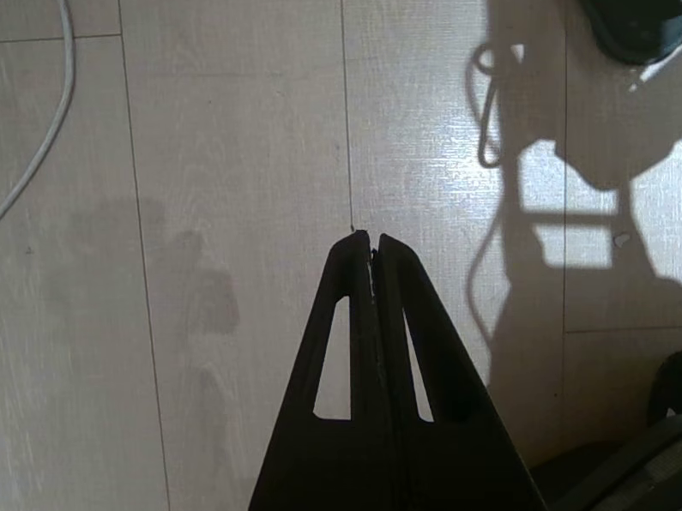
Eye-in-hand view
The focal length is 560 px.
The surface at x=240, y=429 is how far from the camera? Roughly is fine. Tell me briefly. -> Maybe 54 cm.
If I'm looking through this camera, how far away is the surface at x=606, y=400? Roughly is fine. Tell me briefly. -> About 54 cm from the camera.
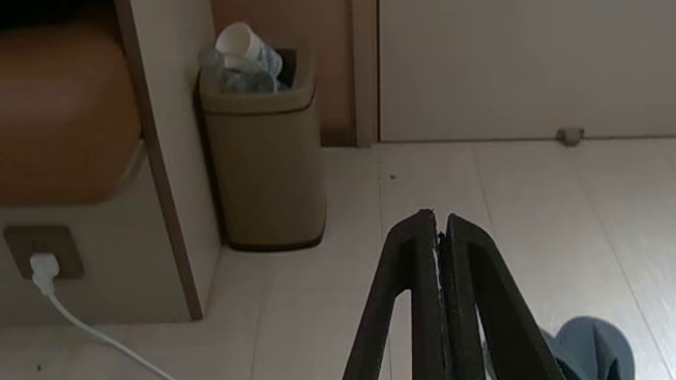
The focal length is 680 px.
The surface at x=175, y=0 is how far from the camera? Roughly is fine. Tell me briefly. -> Maybe 96 cm.
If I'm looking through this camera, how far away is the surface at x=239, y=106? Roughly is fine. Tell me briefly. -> About 100 cm from the camera.
